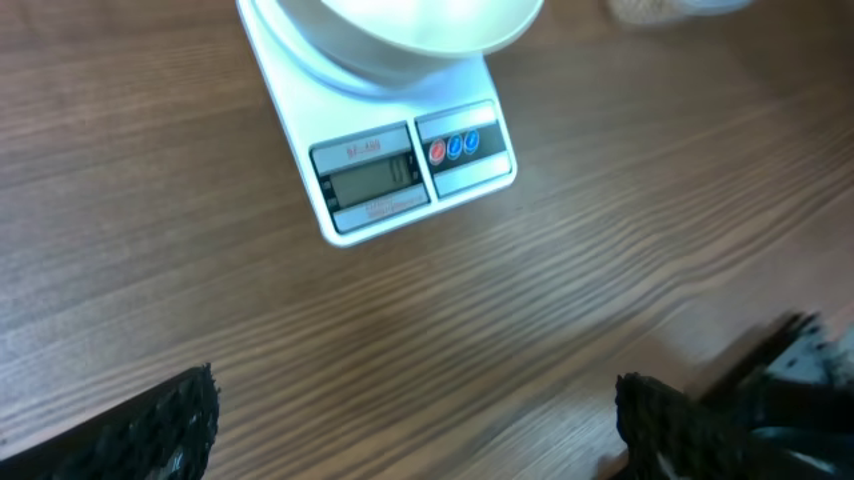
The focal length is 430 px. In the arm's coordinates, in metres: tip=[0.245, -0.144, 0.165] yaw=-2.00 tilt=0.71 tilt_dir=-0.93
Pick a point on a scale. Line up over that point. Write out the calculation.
Scale: at (402, 148)
Going straight down, the gripper lands at: (309, 339)
Offset right in the image ≈ 0.049 m
Offset up in the image ≈ 0.121 m
Image right, in the arm's axes = (cos(yaw), sin(yaw)) = (cos(-2.00), sin(-2.00)) = (-0.416, -0.909)
Image up, in the arm's axes = (-sin(yaw), cos(yaw)) = (0.909, -0.416)
Move = offset right * image right + offset up * image up = 0.049 * (-0.416, -0.909) + 0.121 * (0.909, -0.416) = (0.090, -0.095) m
Goal = tip + move = (0.245, -0.144) + (0.090, -0.095) = (0.335, -0.239) m
Length of the move = sqrt(0.090^2 + (-0.095)^2) = 0.131 m
Lined up already (within 0.02 m)? 0.131 >= 0.02, so no
